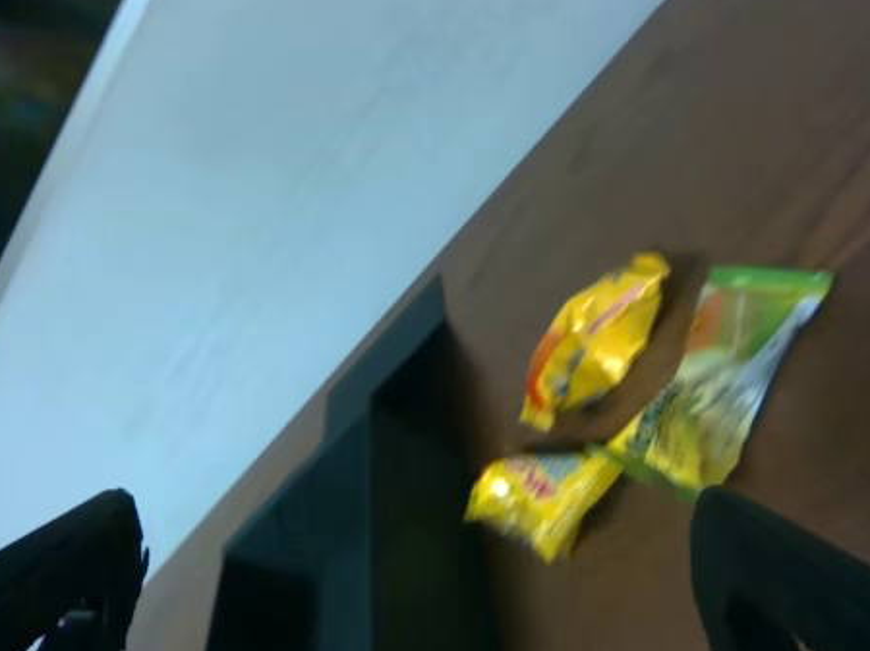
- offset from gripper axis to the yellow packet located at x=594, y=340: 100 millimeters to the right; 85 millimeters down
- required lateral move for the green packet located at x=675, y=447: right
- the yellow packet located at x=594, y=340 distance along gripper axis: 230 millimeters
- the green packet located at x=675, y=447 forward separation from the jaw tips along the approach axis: 139 millimeters
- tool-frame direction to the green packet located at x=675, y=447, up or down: down
